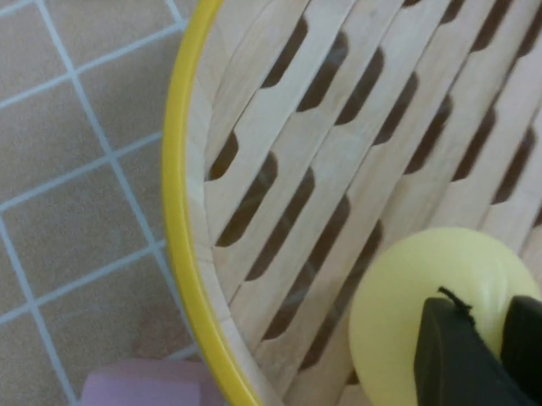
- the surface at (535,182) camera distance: 0.166m.
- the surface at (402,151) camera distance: 0.169m.
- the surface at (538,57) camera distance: 0.177m.
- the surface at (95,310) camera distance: 0.191m.
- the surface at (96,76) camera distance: 0.212m.
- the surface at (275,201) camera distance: 0.164m.
